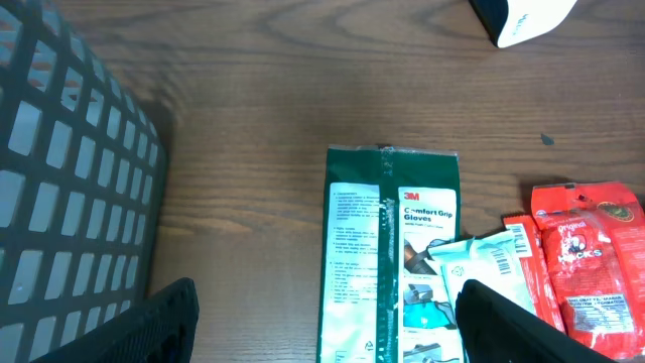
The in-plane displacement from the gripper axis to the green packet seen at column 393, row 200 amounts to 2.7 in right and 3.5 in down.
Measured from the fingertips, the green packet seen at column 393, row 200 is 9.6 in away.
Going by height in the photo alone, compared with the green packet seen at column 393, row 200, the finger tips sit lower.
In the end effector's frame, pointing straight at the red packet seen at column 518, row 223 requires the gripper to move down.
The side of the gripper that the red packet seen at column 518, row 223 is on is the right.
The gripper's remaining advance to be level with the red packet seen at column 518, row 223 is 7.9 in.
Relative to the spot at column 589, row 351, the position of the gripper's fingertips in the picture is higher.
